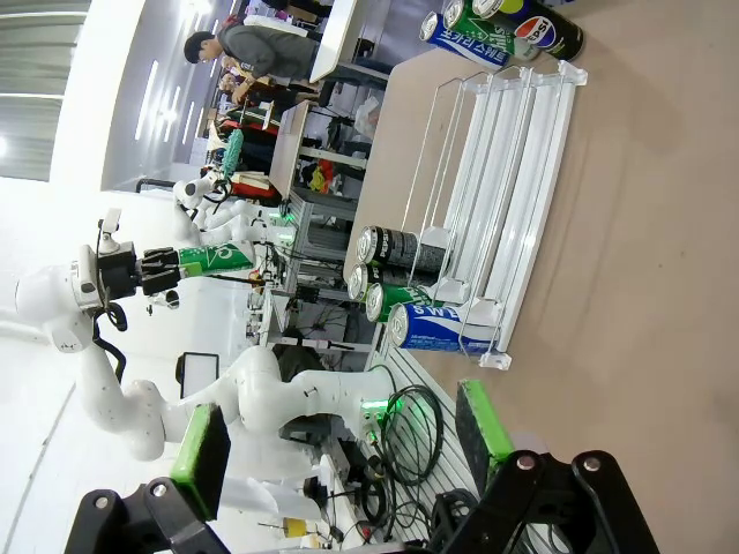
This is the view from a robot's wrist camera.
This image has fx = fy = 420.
Q1. Compute the norm of the vector from the spot at pixel (439, 409) to the spot at pixel (591, 89). (in cm) No need to be exact. Answer in a sentence.
A1. I'd say 69 centimeters.

Q2. What is the depth value of the spot at pixel (211, 337) in cm? No need to be exact. Tell me briefly.
A2. Approximately 367 centimeters.

Q3. Which is closest to the camera between the spot at pixel (591, 89) and the spot at pixel (106, 418)? Answer in a sentence.
A3. The spot at pixel (591, 89) is closer.

Q4. The spot at pixel (394, 365) — depth in cm? No need to be exact. Answer in a sentence.
A4. It's roughly 110 centimeters from the lens.

